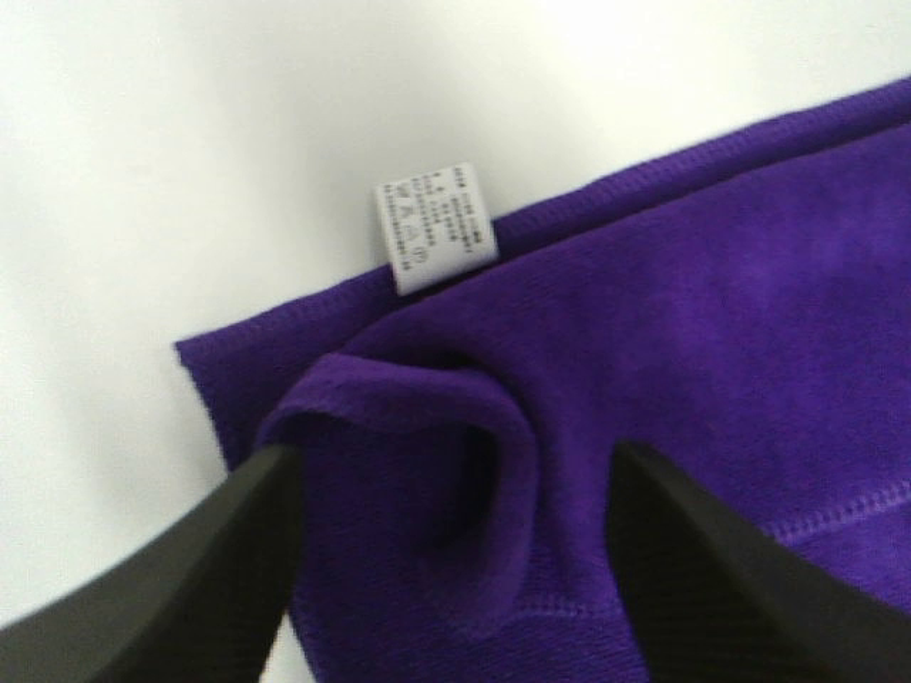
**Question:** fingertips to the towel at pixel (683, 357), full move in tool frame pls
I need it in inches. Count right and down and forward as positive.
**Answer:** (2.3, 0.0, 2.1)

